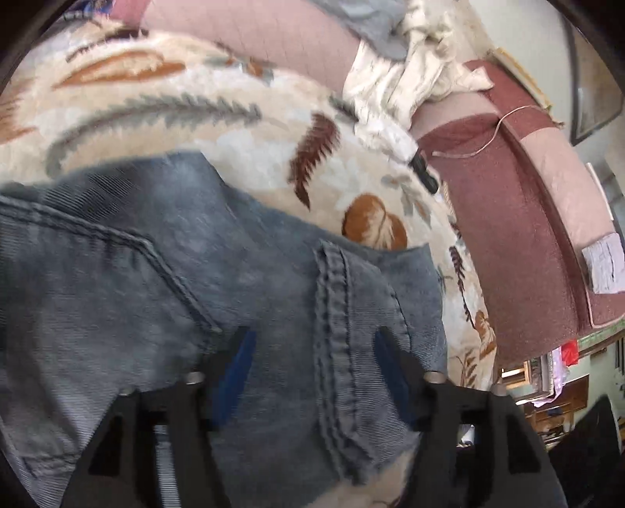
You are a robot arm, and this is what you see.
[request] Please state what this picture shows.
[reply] The picture shows a two-jawed gripper over a grey-blue denim garment that rests on a leaf-patterned fabric in an indoor setting.
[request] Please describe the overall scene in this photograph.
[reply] A gripper with two dark jaws is positioned over a grey-blue denim garment lying on a cream fabric printed with leaves. Beyond it is a seat or sofa covered in dusky red and pink material, with a pale crumpled cloth and a thin light-coloured cord on it. Various household items are visible at the right side of the wide-angle view.
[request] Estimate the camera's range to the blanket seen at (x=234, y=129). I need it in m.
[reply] 0.214
